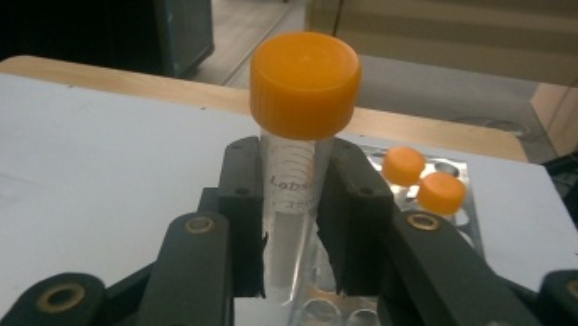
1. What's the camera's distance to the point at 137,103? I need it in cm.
46.8 centimeters
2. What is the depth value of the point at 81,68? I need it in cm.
58.3 centimeters
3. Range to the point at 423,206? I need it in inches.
7.1 inches
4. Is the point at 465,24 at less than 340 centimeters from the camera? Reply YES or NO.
YES
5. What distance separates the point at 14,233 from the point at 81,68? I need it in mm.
378 millimeters
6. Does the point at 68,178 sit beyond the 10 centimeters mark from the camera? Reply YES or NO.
YES
